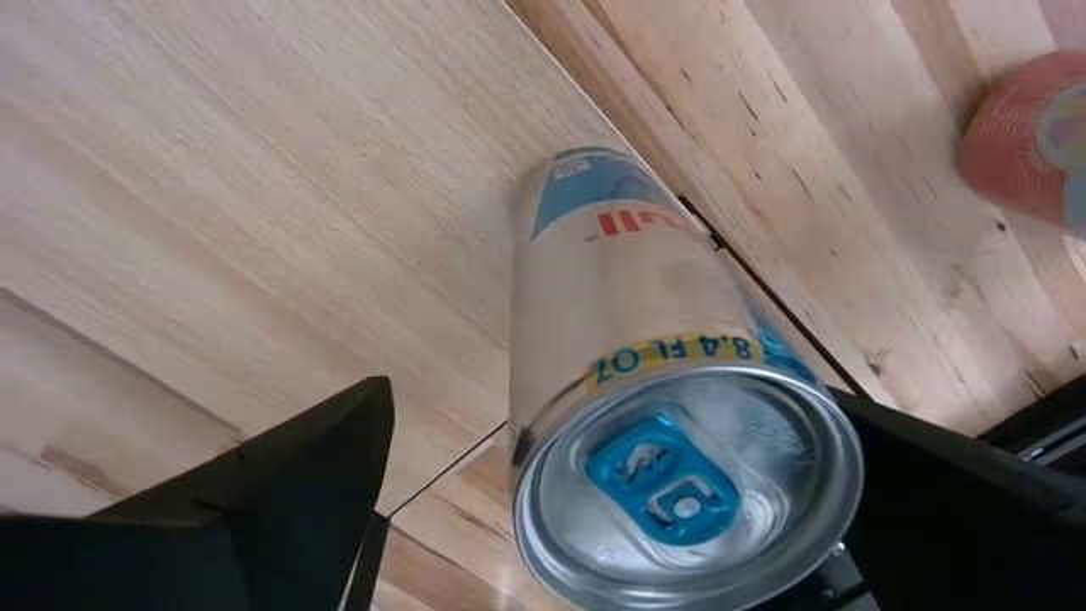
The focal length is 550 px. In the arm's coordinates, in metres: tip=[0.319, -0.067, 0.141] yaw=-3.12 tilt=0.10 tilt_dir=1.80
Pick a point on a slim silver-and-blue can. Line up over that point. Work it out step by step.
Slim silver-and-blue can: at (654, 340)
Going straight down, the gripper lands at: (606, 399)
Gap right in the picture ≈ 0.004 m
Gap up in the picture ≈ 0.027 m
Picture right, in the arm's axes = (cos(yaw), sin(yaw)) = (cos(-3.12), sin(-3.12)) = (-1.000, -0.022)
Picture up, in the arm's axes = (-sin(yaw), cos(yaw)) = (0.022, -1.000)
Move = gap right × picture right + gap up × picture up = 0.004 × (-1.000, -0.022) + 0.027 × (0.022, -1.000) = (-0.003, -0.027) m
Target = tip + move = (0.319, -0.067) + (-0.003, -0.027) = (0.316, -0.094) m
Distance to move = √((-0.003)² + (-0.027)²) = 0.027 m
Lined up already (within 0.02 m)? 0.027 ≥ 0.02, so no
